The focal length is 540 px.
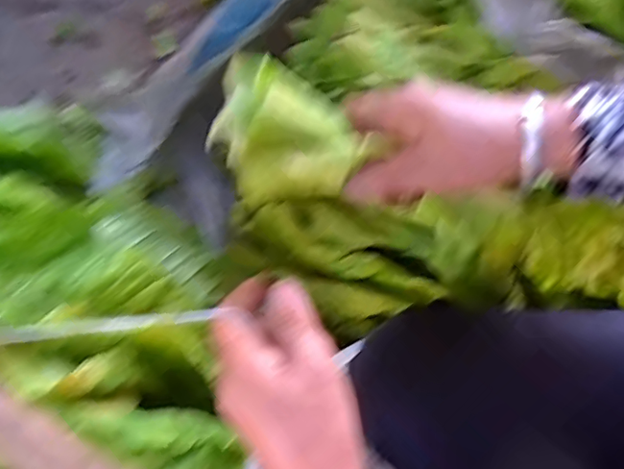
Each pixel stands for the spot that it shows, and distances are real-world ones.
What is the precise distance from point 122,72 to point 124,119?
0.342 ft

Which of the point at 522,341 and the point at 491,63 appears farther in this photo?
the point at 491,63

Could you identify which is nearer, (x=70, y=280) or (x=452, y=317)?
(x=452, y=317)

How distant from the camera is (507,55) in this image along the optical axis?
0.552 metres

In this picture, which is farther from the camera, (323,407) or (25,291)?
(25,291)

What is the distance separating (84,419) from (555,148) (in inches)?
16.58

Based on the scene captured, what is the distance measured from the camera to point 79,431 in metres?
0.447

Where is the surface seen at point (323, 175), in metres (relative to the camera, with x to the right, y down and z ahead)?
(0.006, -0.033, 0.303)

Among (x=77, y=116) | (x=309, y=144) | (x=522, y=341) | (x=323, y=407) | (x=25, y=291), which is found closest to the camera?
(x=323, y=407)

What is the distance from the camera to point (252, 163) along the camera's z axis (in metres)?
0.294

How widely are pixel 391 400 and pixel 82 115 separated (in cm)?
81.4

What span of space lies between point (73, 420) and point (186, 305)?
1.034 feet

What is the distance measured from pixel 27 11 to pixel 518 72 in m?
0.998

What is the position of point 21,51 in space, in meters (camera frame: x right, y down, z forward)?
(-0.598, -0.376, 1.103)

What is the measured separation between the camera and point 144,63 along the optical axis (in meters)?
1.017

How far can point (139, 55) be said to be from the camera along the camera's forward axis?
1021 mm

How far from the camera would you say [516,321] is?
422 mm

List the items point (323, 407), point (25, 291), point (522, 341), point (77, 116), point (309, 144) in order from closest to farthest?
point (323, 407) → point (309, 144) → point (522, 341) → point (25, 291) → point (77, 116)

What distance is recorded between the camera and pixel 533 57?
0.541 metres

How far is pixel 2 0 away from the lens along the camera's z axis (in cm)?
106.5

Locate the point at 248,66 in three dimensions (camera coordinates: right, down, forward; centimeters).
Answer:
(-3.7, -9.8, 31.3)

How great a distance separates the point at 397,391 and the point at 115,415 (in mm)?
257

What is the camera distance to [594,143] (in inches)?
11.26
